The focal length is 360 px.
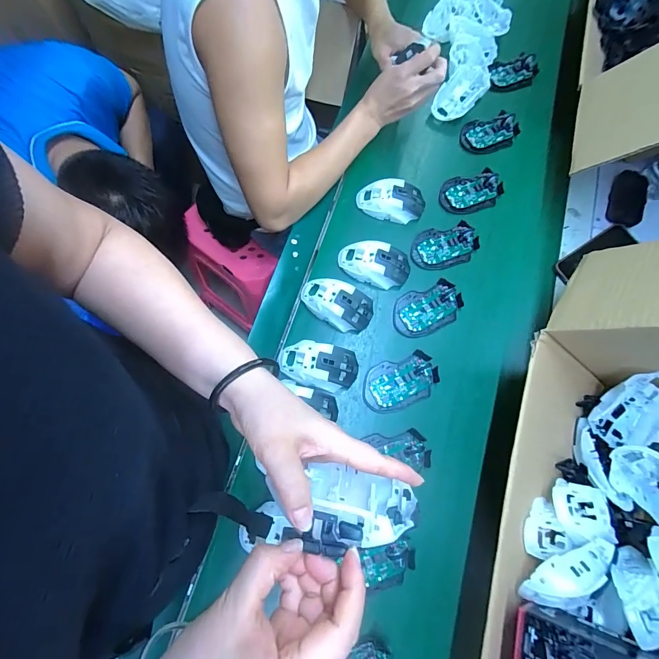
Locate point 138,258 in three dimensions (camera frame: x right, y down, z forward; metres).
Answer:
(-0.162, -0.060, 0.304)

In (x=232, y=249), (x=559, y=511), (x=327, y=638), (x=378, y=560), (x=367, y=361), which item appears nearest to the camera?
(x=327, y=638)

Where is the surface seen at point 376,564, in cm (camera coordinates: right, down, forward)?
(6.1, 30.5, 46.5)

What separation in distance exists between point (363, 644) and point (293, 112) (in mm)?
774

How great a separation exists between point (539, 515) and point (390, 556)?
18.8 centimetres

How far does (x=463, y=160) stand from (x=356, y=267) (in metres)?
0.315

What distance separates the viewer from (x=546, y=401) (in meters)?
0.496

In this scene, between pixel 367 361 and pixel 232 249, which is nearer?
pixel 367 361

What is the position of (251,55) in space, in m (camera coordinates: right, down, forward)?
(-0.099, -0.349, 0.456)

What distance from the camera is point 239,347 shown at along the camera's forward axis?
28.3 centimetres

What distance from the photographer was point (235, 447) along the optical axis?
0.518 meters

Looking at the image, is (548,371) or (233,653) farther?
(548,371)

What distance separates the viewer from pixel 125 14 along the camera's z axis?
0.865 m

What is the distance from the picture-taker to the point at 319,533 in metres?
0.237

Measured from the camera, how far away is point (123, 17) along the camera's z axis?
0.869 meters

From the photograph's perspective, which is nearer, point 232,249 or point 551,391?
point 551,391

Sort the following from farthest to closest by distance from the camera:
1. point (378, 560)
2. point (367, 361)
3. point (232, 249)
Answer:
point (232, 249)
point (367, 361)
point (378, 560)

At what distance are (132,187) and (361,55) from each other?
0.531 metres

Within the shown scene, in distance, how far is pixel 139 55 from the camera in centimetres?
97.3

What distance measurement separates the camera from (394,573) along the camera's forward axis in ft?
1.527

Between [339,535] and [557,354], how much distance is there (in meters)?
0.417

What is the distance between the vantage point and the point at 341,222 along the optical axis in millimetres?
624

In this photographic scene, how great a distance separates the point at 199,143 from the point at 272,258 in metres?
0.335
